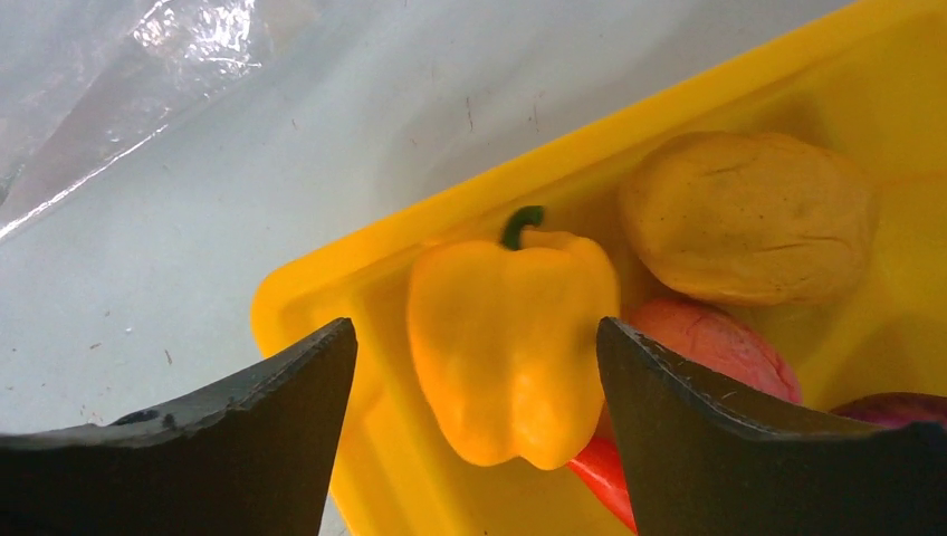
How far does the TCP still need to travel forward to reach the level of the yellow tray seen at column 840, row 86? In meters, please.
0.104 m
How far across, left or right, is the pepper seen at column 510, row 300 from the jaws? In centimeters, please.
1.0 cm right
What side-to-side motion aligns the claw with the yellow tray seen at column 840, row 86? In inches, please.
6.0 in right
